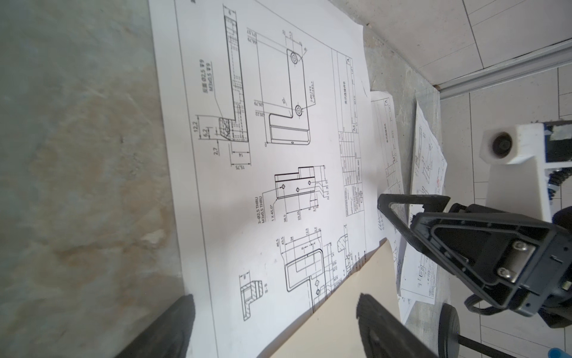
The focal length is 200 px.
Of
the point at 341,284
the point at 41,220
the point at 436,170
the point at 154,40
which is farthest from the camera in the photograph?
the point at 436,170

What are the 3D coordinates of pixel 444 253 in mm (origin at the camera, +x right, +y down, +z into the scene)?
(161, 58, 192)

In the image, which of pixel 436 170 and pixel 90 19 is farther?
pixel 436 170

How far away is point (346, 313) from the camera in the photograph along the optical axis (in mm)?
189

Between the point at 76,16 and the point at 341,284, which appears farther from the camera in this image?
the point at 341,284

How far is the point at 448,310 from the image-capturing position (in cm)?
43.3

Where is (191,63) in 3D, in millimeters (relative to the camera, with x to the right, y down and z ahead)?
(-45, -61, 104)

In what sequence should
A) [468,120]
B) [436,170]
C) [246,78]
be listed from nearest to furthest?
1. [246,78]
2. [436,170]
3. [468,120]

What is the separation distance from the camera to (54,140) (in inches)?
2.85

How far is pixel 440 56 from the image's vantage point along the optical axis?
35.5 centimetres

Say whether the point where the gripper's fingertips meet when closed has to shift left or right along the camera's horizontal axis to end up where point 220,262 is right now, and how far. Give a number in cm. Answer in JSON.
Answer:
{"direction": "left", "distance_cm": 3.1}

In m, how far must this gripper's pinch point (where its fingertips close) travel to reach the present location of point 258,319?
0.042

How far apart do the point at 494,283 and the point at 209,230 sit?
0.782ft

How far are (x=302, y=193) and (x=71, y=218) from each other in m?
0.127

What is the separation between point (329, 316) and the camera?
172 mm

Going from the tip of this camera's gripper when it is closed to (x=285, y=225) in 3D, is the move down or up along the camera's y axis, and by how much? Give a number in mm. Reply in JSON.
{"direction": "up", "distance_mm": 26}

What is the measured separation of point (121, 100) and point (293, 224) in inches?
4.63

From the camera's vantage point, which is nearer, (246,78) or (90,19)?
(90,19)

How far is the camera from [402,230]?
0.782 feet

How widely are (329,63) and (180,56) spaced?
13.6 cm

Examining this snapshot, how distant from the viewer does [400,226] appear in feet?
0.782

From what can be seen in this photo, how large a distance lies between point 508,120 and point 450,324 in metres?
0.437

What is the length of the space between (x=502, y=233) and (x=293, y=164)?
189mm

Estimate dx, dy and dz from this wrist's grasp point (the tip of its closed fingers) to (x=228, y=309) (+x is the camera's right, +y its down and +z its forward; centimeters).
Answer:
(-2.7, 1.3, 1.9)

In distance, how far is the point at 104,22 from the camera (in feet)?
0.270

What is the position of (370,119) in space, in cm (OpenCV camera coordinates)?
(11.1, -7.7, 23.8)

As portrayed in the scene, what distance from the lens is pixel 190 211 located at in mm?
102
